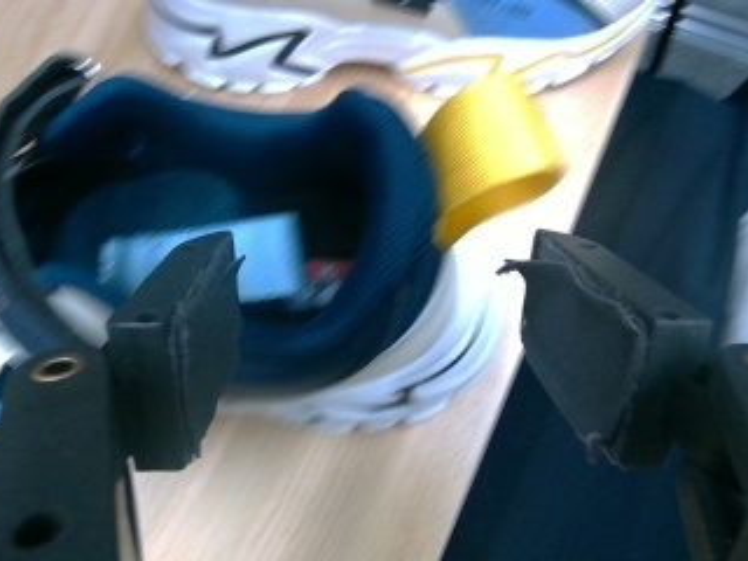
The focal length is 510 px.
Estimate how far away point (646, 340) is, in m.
0.072
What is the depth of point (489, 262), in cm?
19.9
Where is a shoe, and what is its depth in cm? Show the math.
Pixel: (251, 45)
Opposite edges: (155, 47), (618, 47)
Apparent size = 618 - 155 = 463 px
Actual size ~ 21.1 cm
Distance = focal length * actual size / apparent size = 510 * 21.1 / 463 = 23.2 cm
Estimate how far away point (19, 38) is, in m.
0.241
